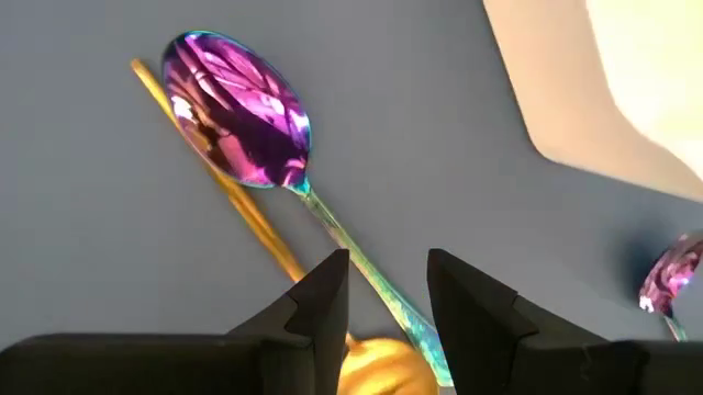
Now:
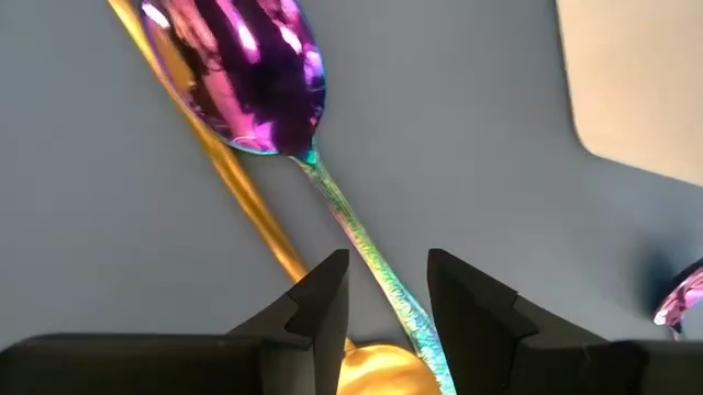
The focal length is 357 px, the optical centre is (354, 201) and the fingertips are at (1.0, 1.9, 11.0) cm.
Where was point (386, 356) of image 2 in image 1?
[385, 348]
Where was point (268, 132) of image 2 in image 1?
[267, 170]
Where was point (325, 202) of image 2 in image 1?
[320, 222]
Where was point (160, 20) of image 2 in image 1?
[187, 112]
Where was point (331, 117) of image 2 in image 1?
[319, 155]
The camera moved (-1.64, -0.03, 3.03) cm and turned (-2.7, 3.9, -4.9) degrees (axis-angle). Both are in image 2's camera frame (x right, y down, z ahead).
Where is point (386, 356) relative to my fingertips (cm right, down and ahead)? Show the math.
Match in image 1: (385, 348)
Lens distortion: small
Without the rotation = (385, 348) rotated by (2.7, -3.9, 4.9) degrees = (349, 329)
Disparity in x = 349 - 386 = -37 px
Pixels from centre = 349 - 354 = -5 px
Depth = (focal length * move right - pixels from centre * move ahead) / disparity = (357 * (-1.64) - (-5) * 3.03) / (-37) = (-585.48 - (-15.15)) / (-37) = -570.33 / (-37) = 15.4 cm
Right of the camera = (x - centre x) * depth / focal length = (386 - 354) * 15.4 / 357 = 1.4 cm
Down from the camera = (y - centre y) * depth / focal length = (356 - 201) * 15.4 / 357 = 6.7 cm
Offset = (right, down, depth) - fingertips = (1.4, 6.7, 15.4) - (1.0, 1.9, 11.0) = (0.4, 4.8, 4.4) cm
Between the fingers? no
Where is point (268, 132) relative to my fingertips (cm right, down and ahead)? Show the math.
Match in image 1: (267, 170)
Lens distortion: small
Without the rotation = (267, 170) rotated by (2.7, -3.9, 4.9) degrees = (244, 144)
Disparity in x = 244 - 268 = -24 px
Pixels from centre = 244 - 354 = -110 px
Depth = (focal length * move right - pixels from centre * move ahead) / disparity = (357 * (-1.64) - (-110) * 3.03) / (-24) = (-585.48 - (-333.3)) / (-24) = -252.18 / (-24) = 10.5 cm
Right of the camera = (x - centre x) * depth / focal length = (268 - 354) * 10.5 / 357 = -2.5 cm
Down from the camera = (y - centre y) * depth / focal length = (132 - 201) * 10.5 / 357 = -2.0 cm
Offset = (right, down, depth) - fingertips = (-2.5, -2.0, 10.5) - (1.0, 1.9, 11.0) = (-3.5, -3.9, -0.5) cm
Between the fingers? no
